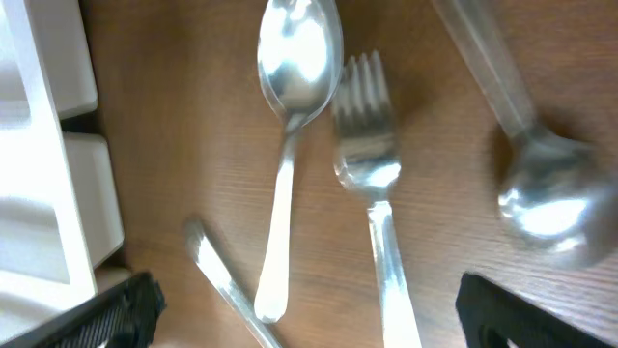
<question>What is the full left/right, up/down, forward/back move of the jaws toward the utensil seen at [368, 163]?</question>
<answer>right: 3.3 cm, up: 0.6 cm, forward: 8.2 cm</answer>
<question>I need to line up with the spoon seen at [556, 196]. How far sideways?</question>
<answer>right: 11.2 cm</answer>
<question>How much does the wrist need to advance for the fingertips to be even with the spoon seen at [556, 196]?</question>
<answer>5.1 cm</answer>
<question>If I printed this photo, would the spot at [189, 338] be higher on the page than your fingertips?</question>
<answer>no</answer>
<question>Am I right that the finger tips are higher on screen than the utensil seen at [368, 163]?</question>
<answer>no</answer>
